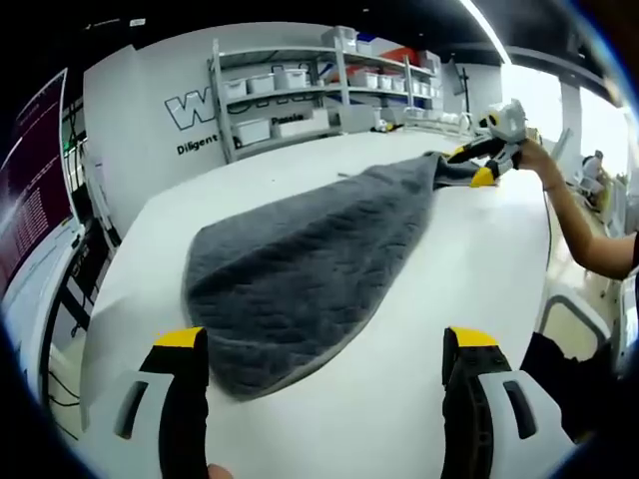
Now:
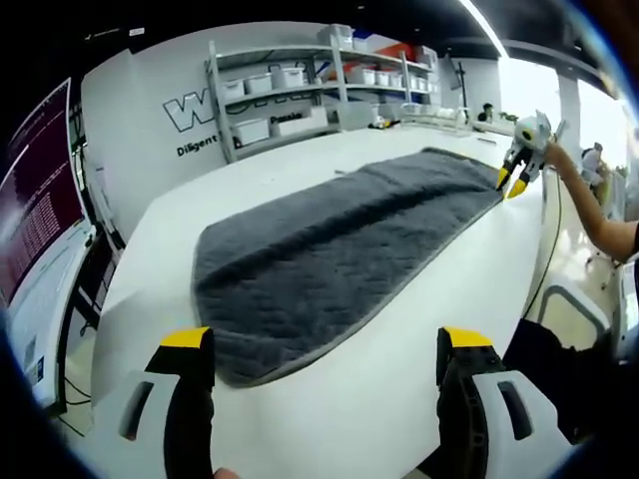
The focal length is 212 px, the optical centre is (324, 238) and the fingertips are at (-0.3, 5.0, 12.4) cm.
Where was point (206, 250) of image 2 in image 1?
[199, 254]
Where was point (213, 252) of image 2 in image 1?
[206, 257]
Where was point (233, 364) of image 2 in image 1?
[235, 374]
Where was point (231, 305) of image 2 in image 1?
[226, 312]
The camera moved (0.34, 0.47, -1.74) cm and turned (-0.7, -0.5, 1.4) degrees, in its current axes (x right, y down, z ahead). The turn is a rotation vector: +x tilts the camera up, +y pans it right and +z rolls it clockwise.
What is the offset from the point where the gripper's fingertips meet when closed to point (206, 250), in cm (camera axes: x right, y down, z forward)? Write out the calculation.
In image 1: (199, 254)
Lens distortion: too large to triangulate
Depth by eye ≈ 29.3 cm
Right of the camera ≈ -18.3 cm
Down from the camera ≈ 1.9 cm
From the fingertips = (right, down, depth) − fingertips = (-18.3, 1.9, 29.3) − (-0.3, 5.0, 12.4) = (-18.0, -3.1, 16.9) cm
Between the fingers? no
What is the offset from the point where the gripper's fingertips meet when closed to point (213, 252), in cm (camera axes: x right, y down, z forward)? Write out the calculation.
In image 1: (206, 257)
Lens distortion: too large to triangulate
Depth by eye ≈ 28.5 cm
Right of the camera ≈ -16.6 cm
Down from the camera ≈ 2.1 cm
From the fingertips = (right, down, depth) − fingertips = (-16.6, 2.1, 28.5) − (-0.3, 5.0, 12.4) = (-16.3, -2.9, 16.1) cm
Between the fingers? no
